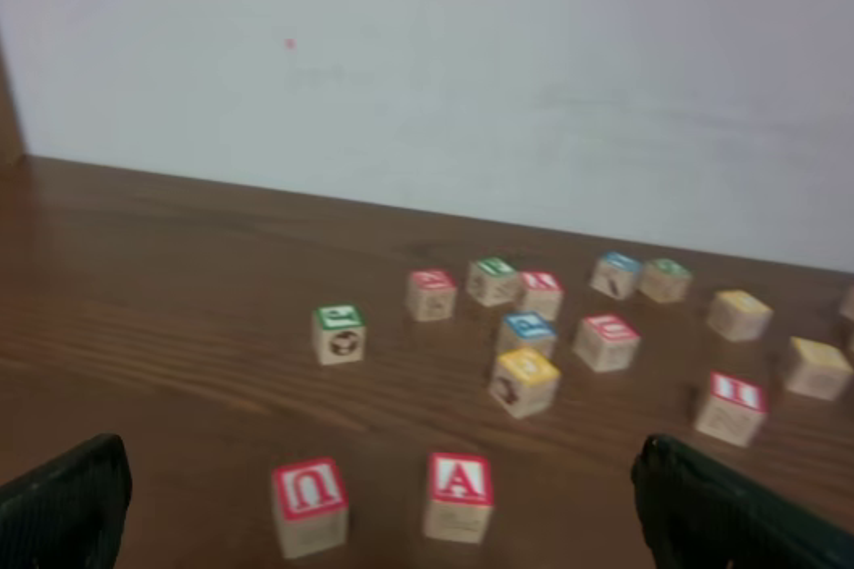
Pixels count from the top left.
**Question:** The cube at pixel 732,414 — how far ahead of the fingertips along the approach axis? In metres, please.
**Answer:** 0.190 m

**Question:** The picture block at pixel 339,332: left or right of the hand?
**Answer:** left

**Question:** what sideways move puts the gripper in line with the cube at pixel 732,414? In metres, please.
**Answer:** 0.226 m right

